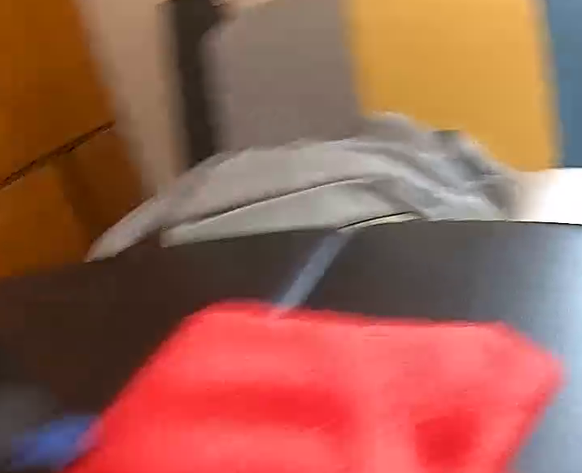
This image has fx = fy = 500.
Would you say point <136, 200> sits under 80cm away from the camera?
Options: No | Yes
No

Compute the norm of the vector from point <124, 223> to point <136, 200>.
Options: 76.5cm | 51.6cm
76.5cm

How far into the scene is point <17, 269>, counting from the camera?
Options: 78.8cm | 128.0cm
128.0cm

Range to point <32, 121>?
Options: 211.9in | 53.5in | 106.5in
53.5in

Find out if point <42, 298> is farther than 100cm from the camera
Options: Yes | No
No

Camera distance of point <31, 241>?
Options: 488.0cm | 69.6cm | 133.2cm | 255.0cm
133.2cm

